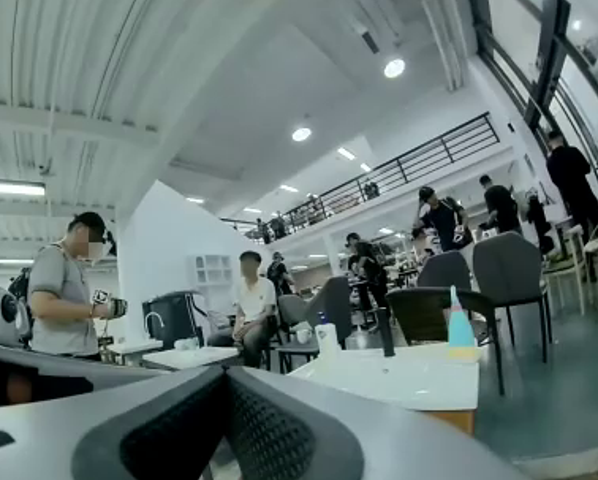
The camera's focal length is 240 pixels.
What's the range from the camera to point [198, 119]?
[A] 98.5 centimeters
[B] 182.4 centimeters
[B] 182.4 centimeters
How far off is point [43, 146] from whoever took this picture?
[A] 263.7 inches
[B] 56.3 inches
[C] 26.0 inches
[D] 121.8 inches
[B] 56.3 inches
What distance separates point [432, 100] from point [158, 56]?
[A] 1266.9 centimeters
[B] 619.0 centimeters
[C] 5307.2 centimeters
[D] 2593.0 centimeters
[B] 619.0 centimeters
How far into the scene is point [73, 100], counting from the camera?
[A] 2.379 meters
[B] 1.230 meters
[B] 1.230 meters
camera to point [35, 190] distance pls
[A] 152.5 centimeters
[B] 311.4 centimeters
[A] 152.5 centimeters
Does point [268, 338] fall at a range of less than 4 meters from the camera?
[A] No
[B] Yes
[B] Yes
